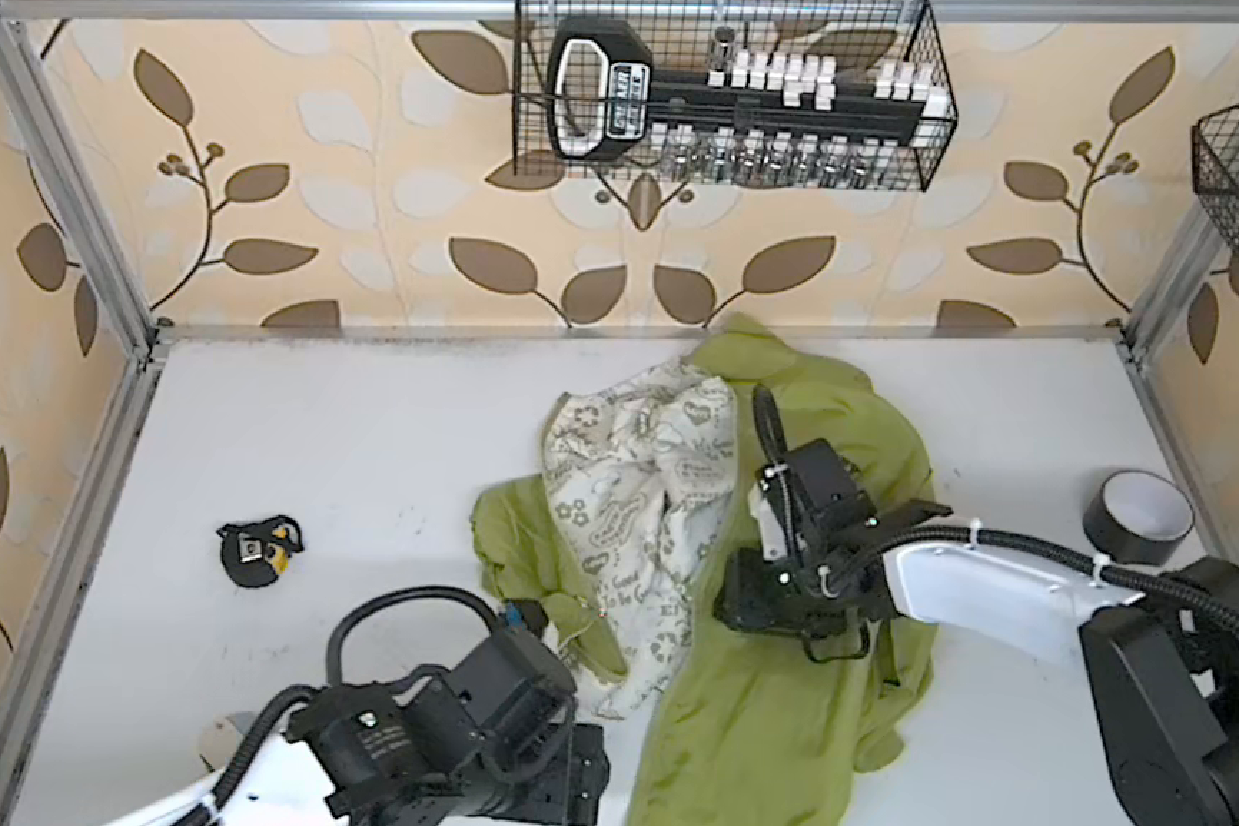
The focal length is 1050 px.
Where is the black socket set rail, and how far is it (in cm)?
(734, 115), 86.0 cm
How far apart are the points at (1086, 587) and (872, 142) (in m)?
0.45
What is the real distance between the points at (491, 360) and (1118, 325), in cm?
75.2
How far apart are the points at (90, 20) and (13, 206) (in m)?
0.22
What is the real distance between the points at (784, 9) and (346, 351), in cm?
60.9
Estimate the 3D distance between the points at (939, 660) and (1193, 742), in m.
0.47
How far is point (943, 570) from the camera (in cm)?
64.9
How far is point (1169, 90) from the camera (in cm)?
102.2
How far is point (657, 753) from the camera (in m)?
0.92
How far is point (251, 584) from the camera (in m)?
1.01
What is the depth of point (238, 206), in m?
1.13
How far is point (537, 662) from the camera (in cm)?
59.4
